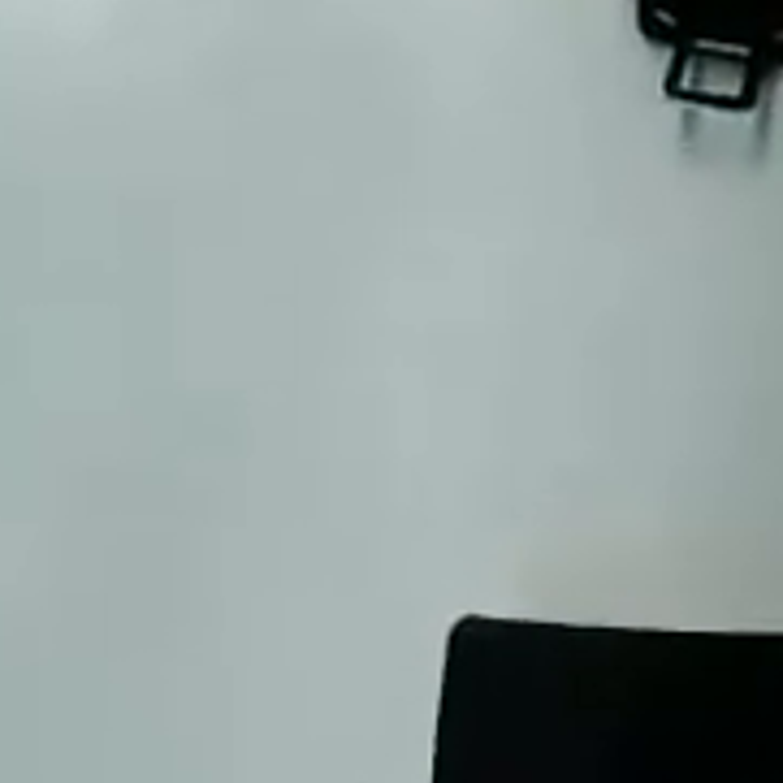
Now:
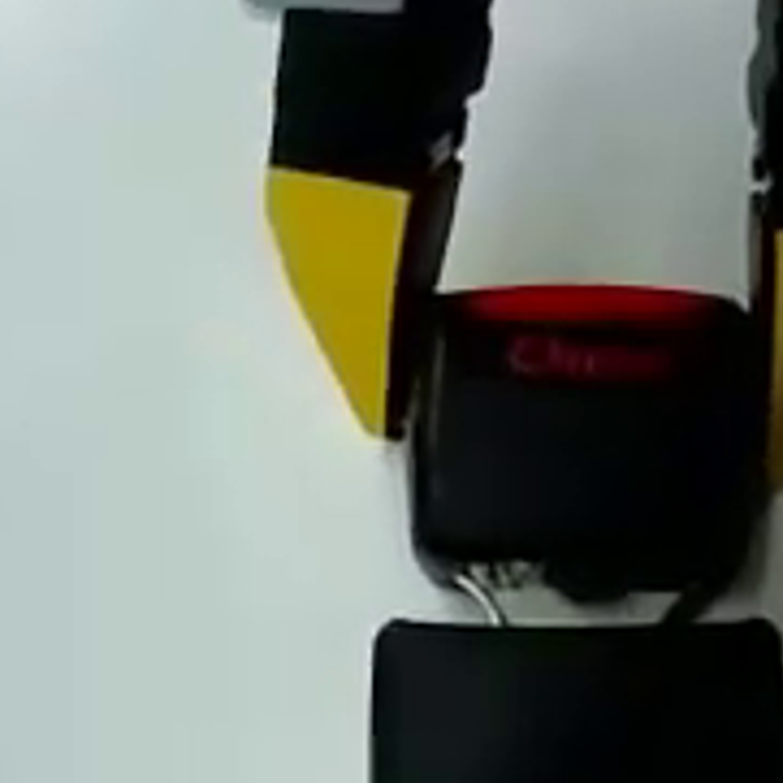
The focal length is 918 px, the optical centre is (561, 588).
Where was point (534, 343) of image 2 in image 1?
moved
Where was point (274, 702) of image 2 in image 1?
[355, 685]
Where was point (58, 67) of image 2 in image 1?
[196, 82]
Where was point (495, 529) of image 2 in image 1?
moved
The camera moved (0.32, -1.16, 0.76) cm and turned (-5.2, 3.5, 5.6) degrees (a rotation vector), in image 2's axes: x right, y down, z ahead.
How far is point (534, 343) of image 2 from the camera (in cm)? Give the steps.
Same point in image 1: it moved, so can't triangulate
Depth by eye ≈ 12.4 cm
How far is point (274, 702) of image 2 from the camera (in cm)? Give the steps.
Same point in image 1: (355, 685)
Lens distortion: too large to triangulate
Depth by eye ≈ 13.6 cm
